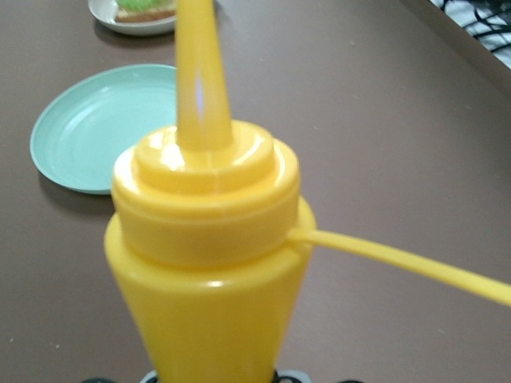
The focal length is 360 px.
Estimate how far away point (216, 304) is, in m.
0.067
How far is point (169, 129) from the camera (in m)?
0.070
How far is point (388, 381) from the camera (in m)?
0.248
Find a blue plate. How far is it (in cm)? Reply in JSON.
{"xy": [103, 114], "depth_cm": 42.4}
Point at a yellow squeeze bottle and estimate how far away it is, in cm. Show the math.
Pixel: (206, 266)
Edges: (116, 213), (286, 236)
Span in the image = √((286 - 116)² + (236 - 213)²) = 172 px
Actual span ≈ 3.2 cm
Distance from the camera = focal length · actual span / span in the image = 360 · 3.2 / 172 = 6.7 cm
